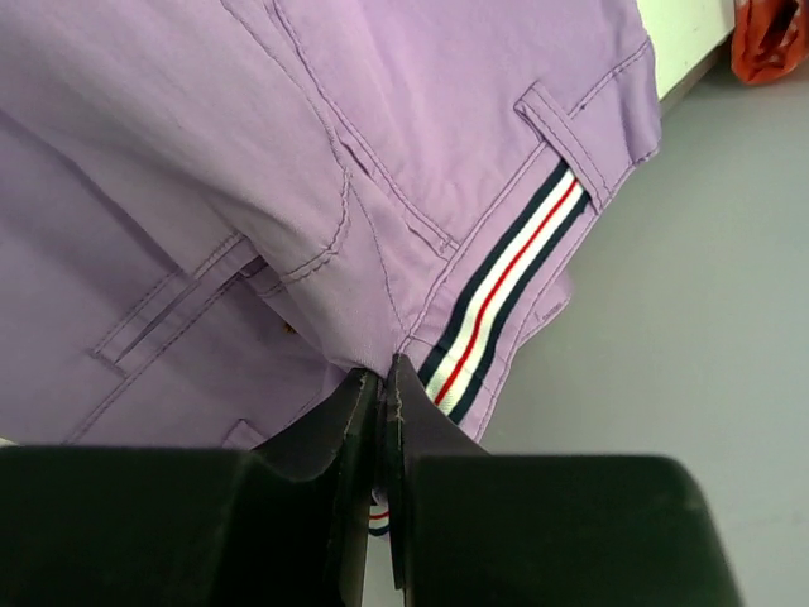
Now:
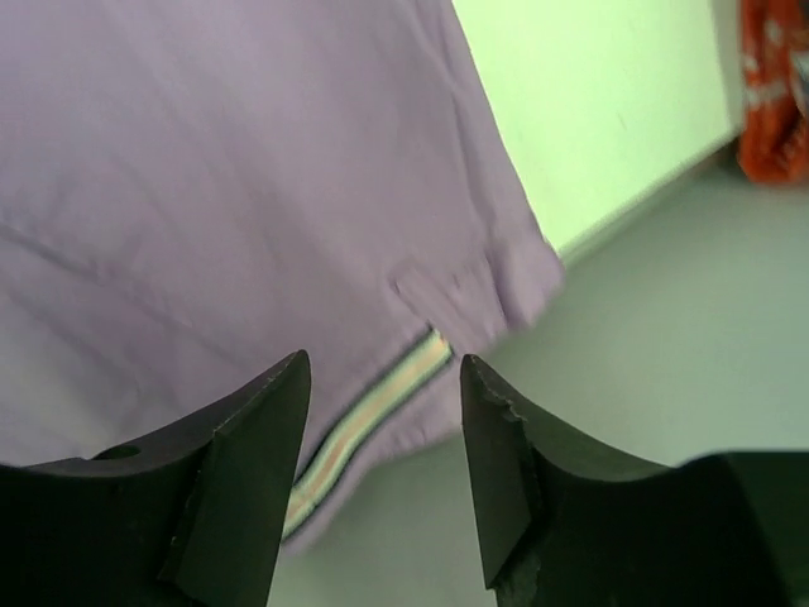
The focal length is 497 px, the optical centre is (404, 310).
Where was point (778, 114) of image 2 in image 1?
[767, 5]
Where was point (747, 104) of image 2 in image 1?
out of view
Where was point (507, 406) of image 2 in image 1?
on the gripper
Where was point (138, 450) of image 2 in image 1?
on the gripper
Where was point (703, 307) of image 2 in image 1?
[739, 198]
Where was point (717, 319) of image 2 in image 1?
[758, 204]
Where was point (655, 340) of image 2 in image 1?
[702, 236]
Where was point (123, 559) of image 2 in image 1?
on the gripper
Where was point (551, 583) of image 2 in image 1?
on the gripper
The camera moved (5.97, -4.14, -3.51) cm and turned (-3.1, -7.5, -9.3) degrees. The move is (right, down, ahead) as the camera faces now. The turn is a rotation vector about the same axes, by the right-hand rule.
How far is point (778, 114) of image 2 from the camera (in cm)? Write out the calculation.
In image 1: (767, 5)
Lens distortion: small
Corrected for the turn = (767, 5) rotated by (3.1, 7.5, 9.3) degrees = (951, 5)
Disparity in x = 951 − 778 = 173 px
Pixels from centre = 951 − 404 = 547 px
Depth = (focal length × move right − pixels from centre × move ahead) / disparity = (497 × 5.97 − 547 × (-3.51)) / 173 = (2967.09 − (-1919.97)) / 173 = 4887.06 / 173 = 28.2 cm
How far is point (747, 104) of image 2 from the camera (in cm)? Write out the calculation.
In image 1: out of view, so can't triangulate
Depth by eye ≈ 28.6 cm
